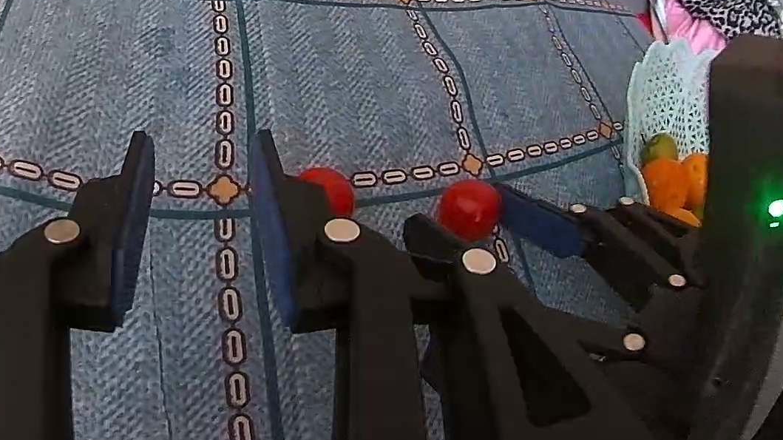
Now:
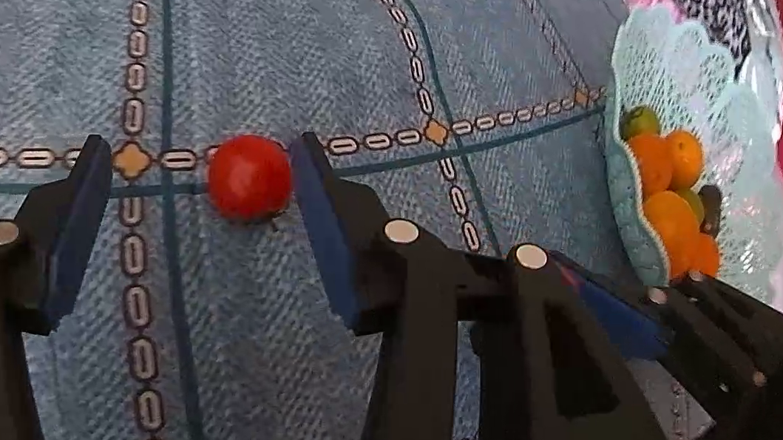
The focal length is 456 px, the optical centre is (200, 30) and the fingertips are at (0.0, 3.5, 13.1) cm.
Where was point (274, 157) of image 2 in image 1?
[339, 186]
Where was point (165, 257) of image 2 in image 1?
[253, 266]
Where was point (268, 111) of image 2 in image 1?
[333, 149]
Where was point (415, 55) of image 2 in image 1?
[455, 99]
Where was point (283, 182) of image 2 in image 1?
[346, 205]
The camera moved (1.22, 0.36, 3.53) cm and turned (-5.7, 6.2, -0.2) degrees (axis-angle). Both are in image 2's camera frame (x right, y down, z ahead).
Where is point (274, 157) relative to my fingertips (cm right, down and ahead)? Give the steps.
In image 1: (339, 186)
Lens distortion: too large to triangulate
Estimated depth ≈ 12.9 cm
Right of the camera ≈ 2.2 cm
Down from the camera ≈ 3.7 cm
From the fingertips = (right, down, depth) − fingertips = (2.2, 3.7, 12.9) − (0.0, 3.5, 13.1) = (2.2, 0.2, -0.2) cm
Between the fingers? maybe
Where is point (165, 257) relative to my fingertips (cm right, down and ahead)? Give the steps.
In image 1: (253, 266)
Lens distortion: too large to triangulate
Estimated depth ≈ 11.8 cm
Right of the camera ≈ -1.0 cm
Down from the camera ≈ 6.5 cm
From the fingertips = (right, down, depth) − fingertips = (-1.0, 6.5, 11.8) − (0.0, 3.5, 13.1) = (-1.0, 3.0, -1.3) cm
Between the fingers? no
